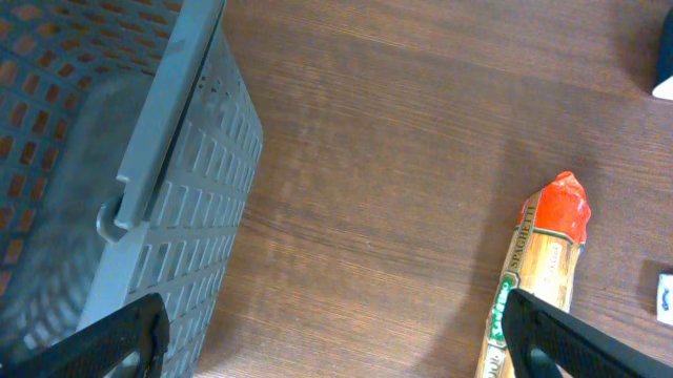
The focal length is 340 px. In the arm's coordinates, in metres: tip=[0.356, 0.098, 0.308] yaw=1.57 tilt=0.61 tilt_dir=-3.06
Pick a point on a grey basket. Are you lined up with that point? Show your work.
Grey basket: pixel (127, 109)
Going straight down, the gripper lands at: (351, 258)
Offset right in the picture ≈ -0.279 m
Offset up in the picture ≈ 0.180 m
Picture right, in the arm's axes = (cos(yaw), sin(yaw)) = (cos(1.57), sin(1.57)) = (0.001, 1.000)
Picture up, in the arm's axes = (-sin(yaw), cos(yaw)) = (-1.000, 0.001)
Move = offset right · picture right + offset up · picture up = -0.279 · (0.001, 1.000) + 0.180 · (-1.000, 0.001) = (-0.180, -0.279) m
Target = tip + move = (0.356, 0.098) + (-0.180, -0.279) = (0.176, -0.181) m
Distance to move = √((-0.180)² + (-0.279)²) = 0.332 m
Lined up (within 0.02 m)? 0.332 ≥ 0.02, so no
